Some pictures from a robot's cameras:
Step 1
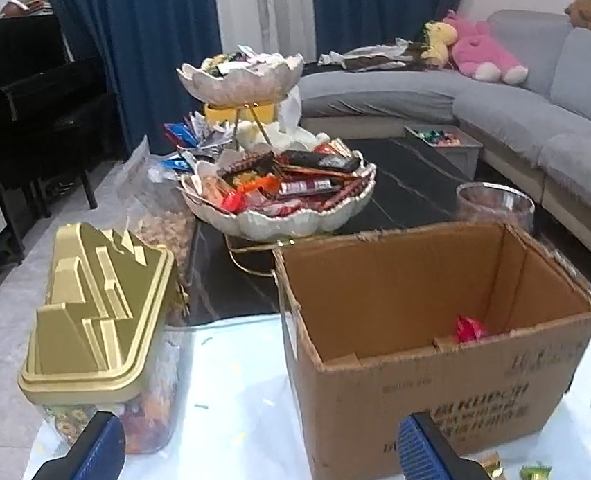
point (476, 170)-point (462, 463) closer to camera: point (462, 463)
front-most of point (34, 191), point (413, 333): point (413, 333)
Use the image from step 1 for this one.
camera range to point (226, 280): 59 cm
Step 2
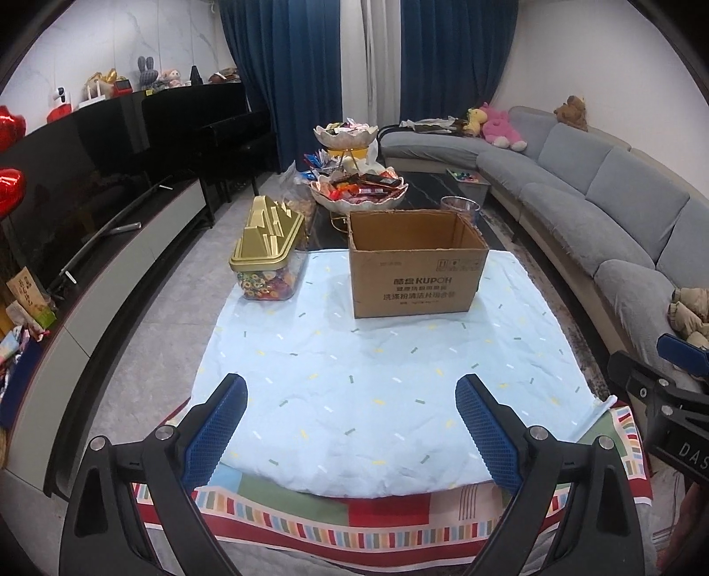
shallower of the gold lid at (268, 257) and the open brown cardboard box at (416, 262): the open brown cardboard box
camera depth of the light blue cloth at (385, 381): 41 cm
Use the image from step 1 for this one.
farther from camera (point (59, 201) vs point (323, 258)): point (59, 201)
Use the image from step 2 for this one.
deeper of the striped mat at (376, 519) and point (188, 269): point (188, 269)
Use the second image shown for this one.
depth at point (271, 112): 217 cm
